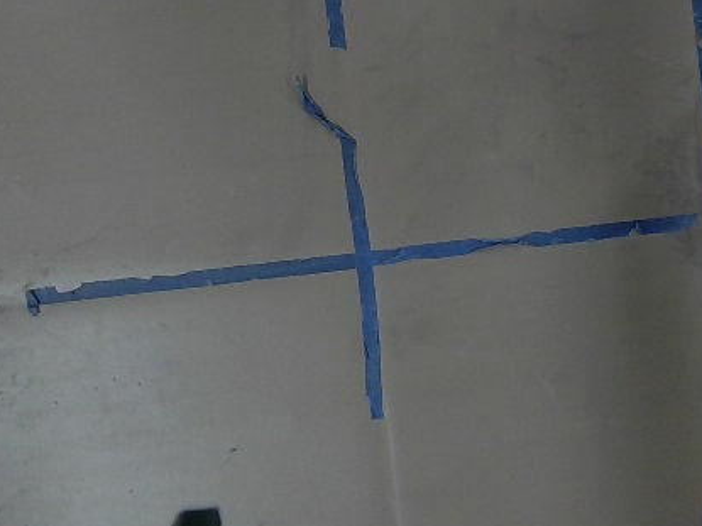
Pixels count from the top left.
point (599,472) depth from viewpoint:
50.0 cm
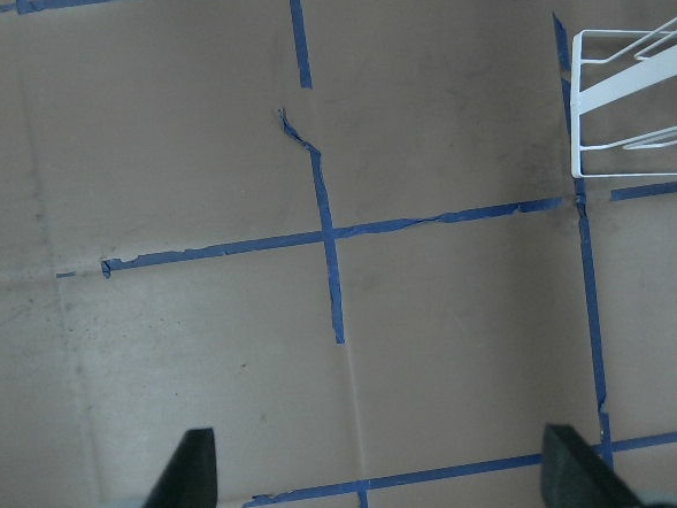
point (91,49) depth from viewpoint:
46.9 cm
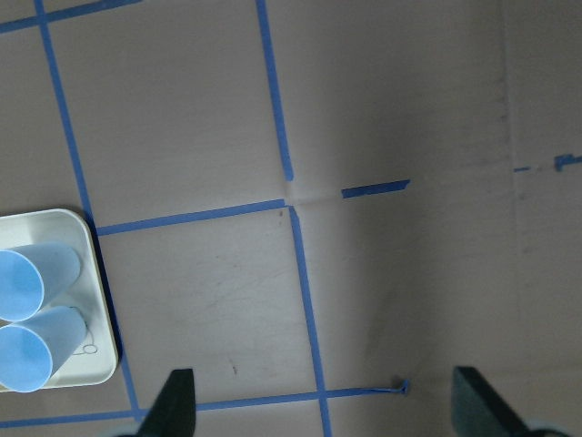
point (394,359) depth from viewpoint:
49.6 cm
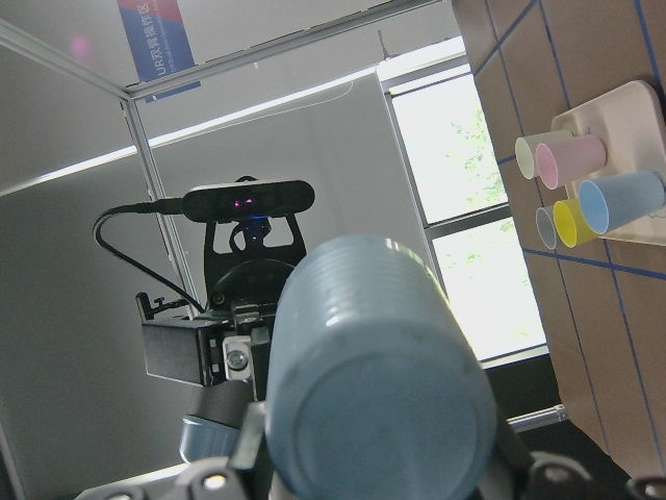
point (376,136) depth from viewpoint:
244.6 cm
